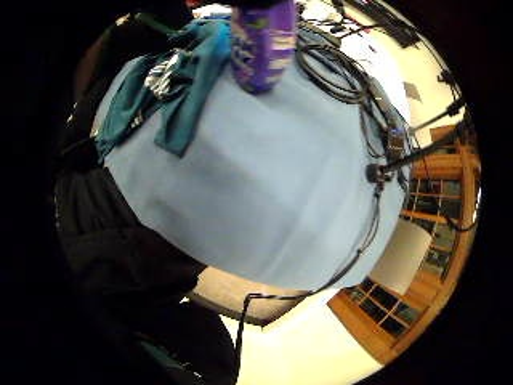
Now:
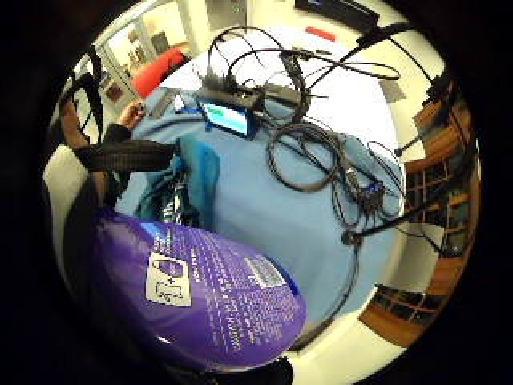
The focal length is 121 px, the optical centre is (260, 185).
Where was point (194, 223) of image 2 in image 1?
[186, 88]
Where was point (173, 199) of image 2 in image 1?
[171, 58]
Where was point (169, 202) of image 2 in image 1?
[165, 63]
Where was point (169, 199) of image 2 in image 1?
[167, 61]
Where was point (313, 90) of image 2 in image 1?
[344, 40]
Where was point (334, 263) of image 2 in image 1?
[356, 199]
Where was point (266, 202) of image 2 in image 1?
[289, 89]
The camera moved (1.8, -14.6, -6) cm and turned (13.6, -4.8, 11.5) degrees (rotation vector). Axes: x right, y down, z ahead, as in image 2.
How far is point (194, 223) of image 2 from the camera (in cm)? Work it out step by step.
Match in image 1: (186, 88)
Lens distortion: too large to triangulate
Estimated depth ≈ 20.3 cm
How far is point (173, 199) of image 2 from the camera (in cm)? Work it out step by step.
Match in image 1: (171, 58)
Lens distortion: too large to triangulate
Estimated depth ≈ 19.0 cm
